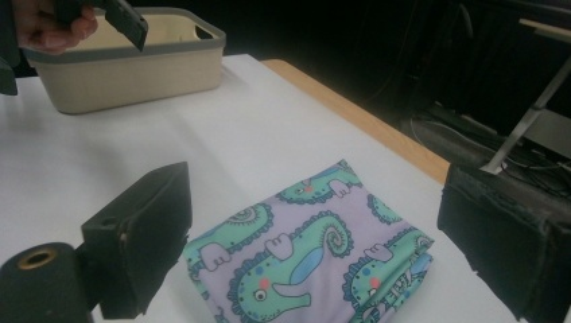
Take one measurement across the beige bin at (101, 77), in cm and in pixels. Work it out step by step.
Physical span ≈ 25.0 cm
Edges: (37, 73), (225, 38)
Apparent span = √((225 − 37)² + (73 − 38)²) = 191 px
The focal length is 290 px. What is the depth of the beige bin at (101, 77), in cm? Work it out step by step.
Depth = focal length × physical span / apparent span = 290 × 25.0 / 191 = 38.0 cm
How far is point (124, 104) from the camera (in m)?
0.43
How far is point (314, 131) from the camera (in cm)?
45.2
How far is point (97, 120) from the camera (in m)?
0.40
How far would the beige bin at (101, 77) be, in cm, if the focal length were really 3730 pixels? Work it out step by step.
Depth = focal length × physical span / apparent span = 3730 × 25.0 / 191 = 488.2 cm
